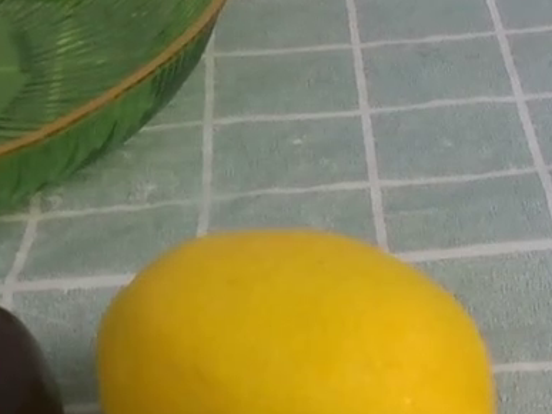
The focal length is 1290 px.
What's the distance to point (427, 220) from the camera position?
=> About 35.8 cm.
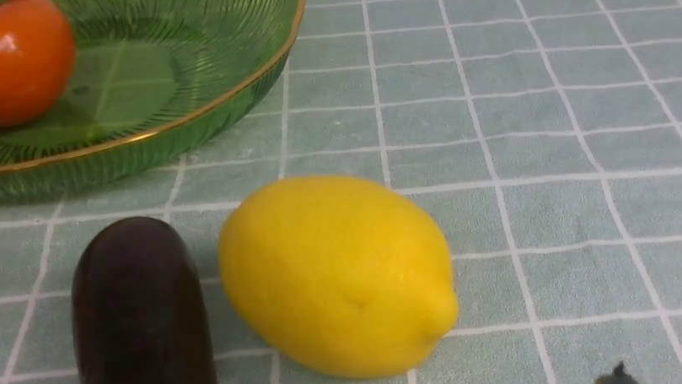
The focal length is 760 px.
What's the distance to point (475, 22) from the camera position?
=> About 46.2 cm.
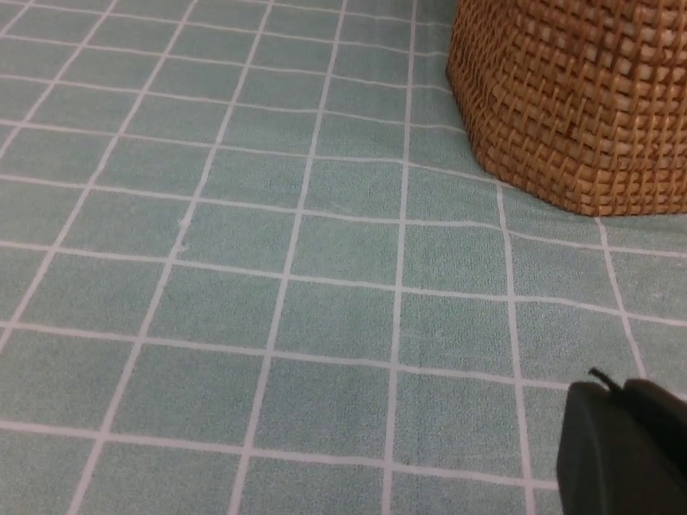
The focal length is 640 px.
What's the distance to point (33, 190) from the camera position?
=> About 29.8 cm.
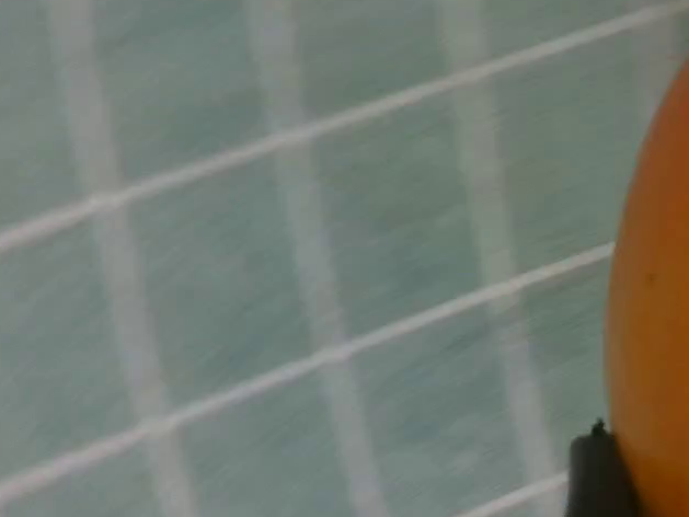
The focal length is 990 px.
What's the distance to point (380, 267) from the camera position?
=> About 23.3 cm.
